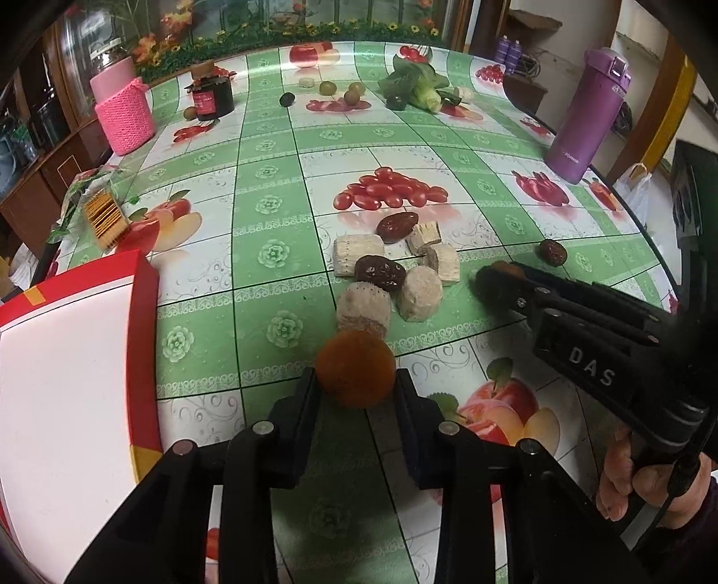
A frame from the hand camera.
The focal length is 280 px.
Euclidean distance the point at (403, 417) to the dark jar @ (213, 97) ... 0.408 metres
the orange mandarin @ (356, 369)–the point at (411, 354) distance ... 0.049 metres
depth to the dark jar @ (213, 97) ... 0.254 metres
farther one between the point at (412, 198) and the point at (403, 417) ... the point at (412, 198)
the orange mandarin @ (356, 369) distance from lens ... 0.101 metres
depth at the point at (581, 261) ... 0.193 metres
depth of the point at (185, 412) ... 0.116 metres
